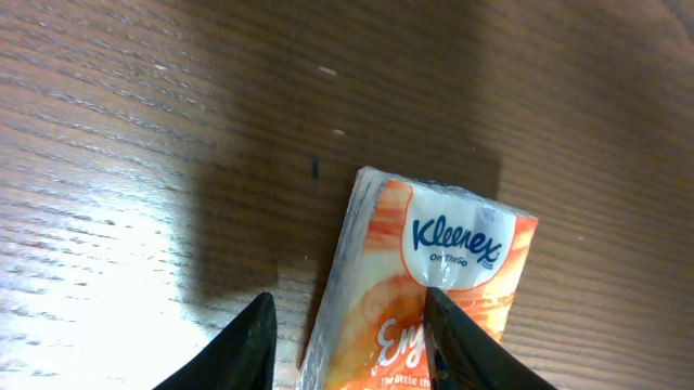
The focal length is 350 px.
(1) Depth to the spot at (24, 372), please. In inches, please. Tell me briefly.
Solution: From where the picture was taken, the spot at (24, 372) is about 3.7 inches away.
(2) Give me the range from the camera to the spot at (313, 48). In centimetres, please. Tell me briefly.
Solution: Seen from the camera, the spot at (313, 48) lies at a depth of 10.1 centimetres.
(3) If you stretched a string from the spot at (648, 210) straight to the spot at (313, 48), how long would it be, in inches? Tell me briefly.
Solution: The distance separating the spot at (648, 210) and the spot at (313, 48) is roughly 5.9 inches.
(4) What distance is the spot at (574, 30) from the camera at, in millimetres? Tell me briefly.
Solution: The spot at (574, 30) appears at a camera distance of 122 millimetres.
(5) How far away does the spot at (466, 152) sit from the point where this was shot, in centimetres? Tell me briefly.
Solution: In camera coordinates, the spot at (466, 152) has a depth of 11.9 centimetres.
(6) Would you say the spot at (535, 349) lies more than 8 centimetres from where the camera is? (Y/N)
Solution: Y.
